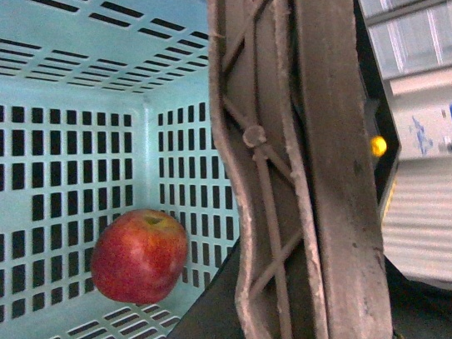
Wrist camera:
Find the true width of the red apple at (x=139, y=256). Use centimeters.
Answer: 8.0 cm
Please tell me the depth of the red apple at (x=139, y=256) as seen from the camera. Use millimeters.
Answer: 280 mm
